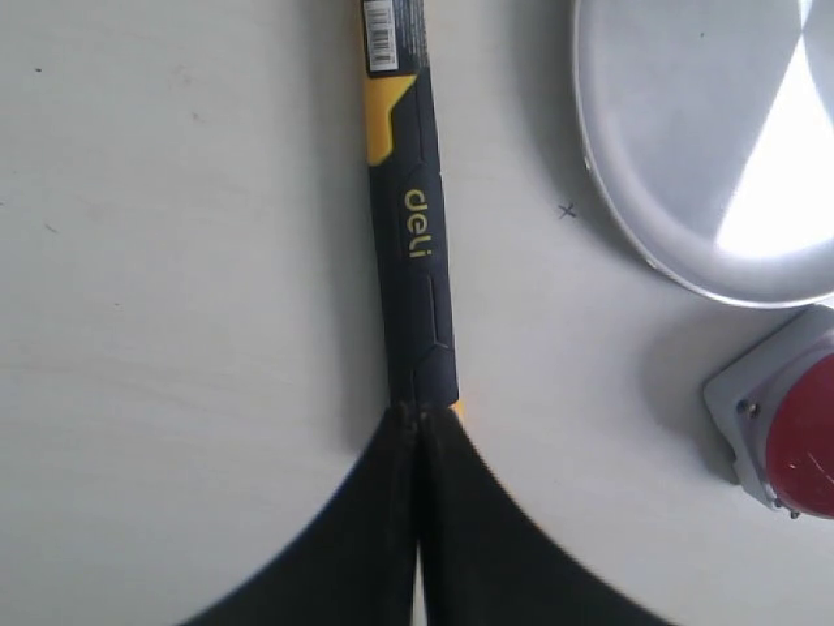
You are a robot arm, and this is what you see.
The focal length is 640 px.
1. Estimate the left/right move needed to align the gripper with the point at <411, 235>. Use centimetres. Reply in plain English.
To line the gripper up with the point at <411, 235>, it needs to move 0.3 cm to the left.
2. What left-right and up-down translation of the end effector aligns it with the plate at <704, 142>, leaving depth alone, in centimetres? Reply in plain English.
In the plane normal to the approach direction, the tool must move to align with the plate at <704, 142> by 13.3 cm to the right and 2.8 cm up.
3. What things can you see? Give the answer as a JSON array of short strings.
["long black and yellow item", "round silvery metal object", "grey object with a red face", "pale surface", "dark gripper tip"]
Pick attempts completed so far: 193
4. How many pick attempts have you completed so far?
193 pick attempts
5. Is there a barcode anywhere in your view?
Yes, there is.
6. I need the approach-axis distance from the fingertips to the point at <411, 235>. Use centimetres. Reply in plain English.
Along where the gripper points, the separation between its tips and the point at <411, 235> is 13.8 cm.
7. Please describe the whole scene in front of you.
I'm looking down at a pale, lightly marked surface with a long black and yellow packaged item lying on it, branded "deli". To the right are a round silvery metal object and a grey object with a red rounded face, both cut off by the edge of the view. The dark tip of my gripper reaches in from the bottom.
